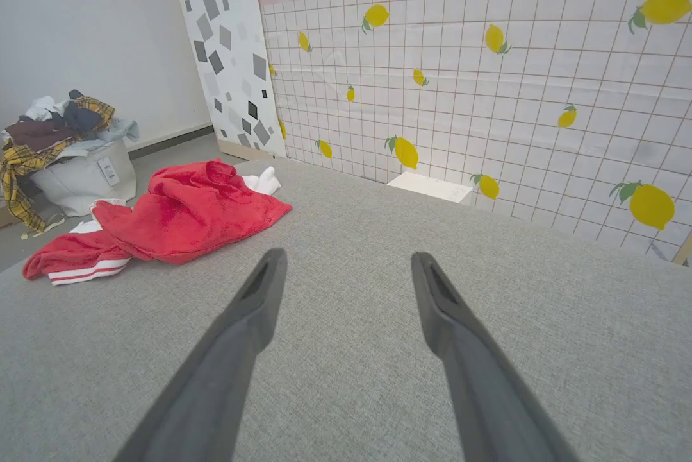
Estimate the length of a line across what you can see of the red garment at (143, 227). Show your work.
Real span: about 26.3 cm
Edges: (25, 276), (246, 186)
Span in the image = sqrt((246 - 25)^2 + (276 - 186)^2) = 239 px
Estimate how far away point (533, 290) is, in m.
0.26
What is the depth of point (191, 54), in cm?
175.5
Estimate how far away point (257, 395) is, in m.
0.20
